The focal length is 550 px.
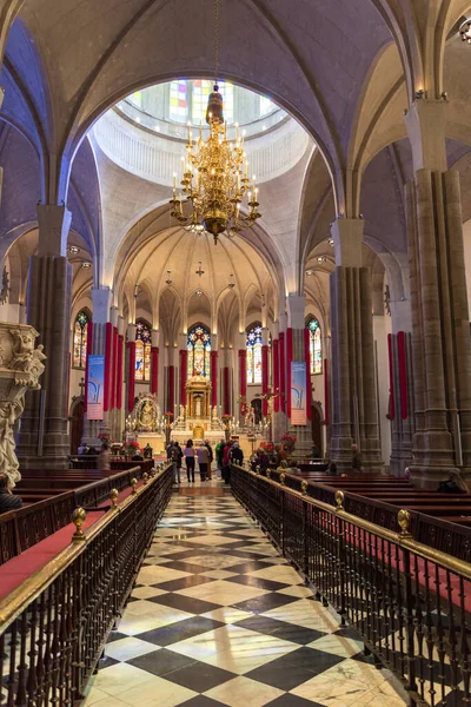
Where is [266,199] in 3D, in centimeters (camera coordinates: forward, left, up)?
(2241, -127, 627)

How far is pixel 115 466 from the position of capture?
13391mm

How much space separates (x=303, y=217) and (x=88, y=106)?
32.0 feet

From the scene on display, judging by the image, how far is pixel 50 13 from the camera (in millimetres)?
10969

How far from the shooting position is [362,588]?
11.1 ft

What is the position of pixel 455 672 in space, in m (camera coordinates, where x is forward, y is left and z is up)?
(2.03, -0.81, -1.18)

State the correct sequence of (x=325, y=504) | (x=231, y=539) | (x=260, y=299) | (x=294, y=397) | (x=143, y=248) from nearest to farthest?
1. (x=325, y=504)
2. (x=231, y=539)
3. (x=294, y=397)
4. (x=143, y=248)
5. (x=260, y=299)

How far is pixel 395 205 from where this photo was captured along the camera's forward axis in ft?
61.1

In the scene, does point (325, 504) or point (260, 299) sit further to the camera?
point (260, 299)

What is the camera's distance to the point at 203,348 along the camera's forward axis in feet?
119

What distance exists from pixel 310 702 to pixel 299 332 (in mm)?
19009

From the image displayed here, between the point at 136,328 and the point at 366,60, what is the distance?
74.8ft

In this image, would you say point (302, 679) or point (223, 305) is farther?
point (223, 305)

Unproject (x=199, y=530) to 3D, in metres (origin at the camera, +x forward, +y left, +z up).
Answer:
(7.77, 0.51, -2.51)

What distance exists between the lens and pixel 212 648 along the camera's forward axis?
334 centimetres

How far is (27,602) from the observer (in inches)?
61.3

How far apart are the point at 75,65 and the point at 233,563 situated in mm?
11627

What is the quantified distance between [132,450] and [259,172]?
1241cm

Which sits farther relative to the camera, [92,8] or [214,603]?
[92,8]

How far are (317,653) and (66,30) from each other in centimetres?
1266

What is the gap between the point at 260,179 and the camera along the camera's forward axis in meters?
22.4

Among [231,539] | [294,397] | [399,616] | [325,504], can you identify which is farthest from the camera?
[294,397]

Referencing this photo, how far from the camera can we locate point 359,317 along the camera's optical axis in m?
13.6
